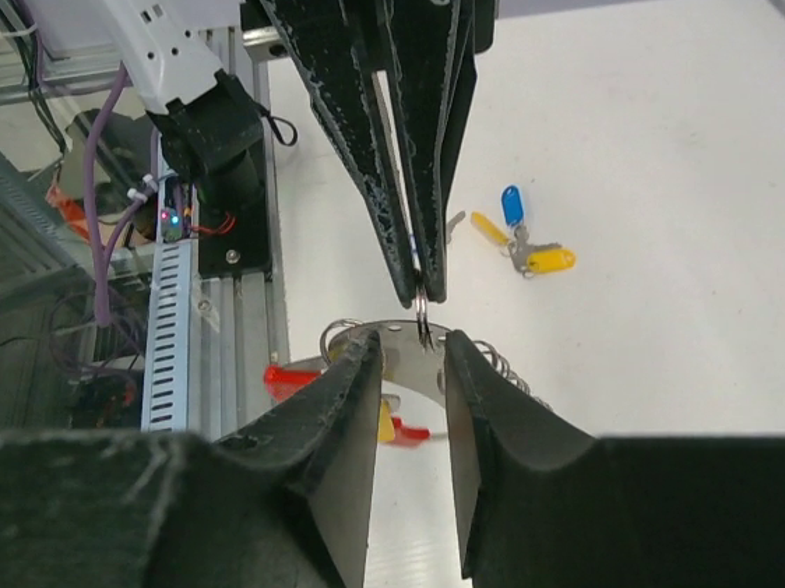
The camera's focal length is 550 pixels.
Is the blue-tagged key at pixel (514, 212) beyond where the jaws end up after a 20cm advance along their pointing direction?
yes

Which way must you shift to be aligned with the yellow-tagged key at pixel (545, 261): left or right? Tell me briefly.
Looks like right.

How far should you strafe to line up with the blue-tagged key at pixel (514, 212), in cm? Tell me briefly.
9.7cm right to line up with the blue-tagged key at pixel (514, 212).

What depth would a depth sensor at the camera report for the yellow-tagged key at pixel (545, 261), in cm? Tell me briefly.
51.9cm, roughly.

